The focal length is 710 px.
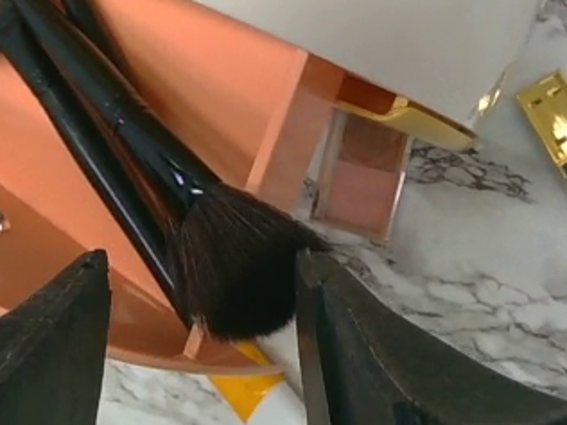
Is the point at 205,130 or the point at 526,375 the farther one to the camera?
the point at 526,375

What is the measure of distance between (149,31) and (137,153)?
0.192 feet

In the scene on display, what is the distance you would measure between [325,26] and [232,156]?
0.211 ft

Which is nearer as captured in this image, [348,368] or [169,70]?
[348,368]

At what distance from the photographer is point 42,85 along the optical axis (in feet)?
0.80

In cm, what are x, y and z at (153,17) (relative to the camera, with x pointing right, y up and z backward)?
(-4.4, 6.7, -23.4)

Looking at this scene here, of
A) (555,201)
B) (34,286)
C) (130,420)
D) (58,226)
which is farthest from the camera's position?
(130,420)

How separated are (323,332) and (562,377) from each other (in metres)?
0.26

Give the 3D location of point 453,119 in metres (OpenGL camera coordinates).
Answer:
(0.051, 0.029, -0.218)

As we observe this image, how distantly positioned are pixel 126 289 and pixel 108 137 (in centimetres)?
5.2

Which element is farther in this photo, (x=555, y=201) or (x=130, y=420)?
(x=130, y=420)

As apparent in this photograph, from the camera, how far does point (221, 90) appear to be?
0.22m

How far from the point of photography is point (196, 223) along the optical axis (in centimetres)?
17.7

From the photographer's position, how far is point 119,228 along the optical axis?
241 mm

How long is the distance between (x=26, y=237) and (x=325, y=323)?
0.15 meters

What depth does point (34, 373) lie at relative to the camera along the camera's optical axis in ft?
0.31

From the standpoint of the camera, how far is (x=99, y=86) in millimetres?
208

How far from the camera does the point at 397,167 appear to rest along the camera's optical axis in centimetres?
37.3

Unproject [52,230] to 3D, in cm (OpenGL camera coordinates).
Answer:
(-8.4, -0.7, -25.2)

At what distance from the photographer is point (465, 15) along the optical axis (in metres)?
0.20

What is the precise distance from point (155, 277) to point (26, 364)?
13.3 centimetres

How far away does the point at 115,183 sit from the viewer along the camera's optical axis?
0.23m

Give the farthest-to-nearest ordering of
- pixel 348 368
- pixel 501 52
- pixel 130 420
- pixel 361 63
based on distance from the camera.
1. pixel 130 420
2. pixel 501 52
3. pixel 361 63
4. pixel 348 368
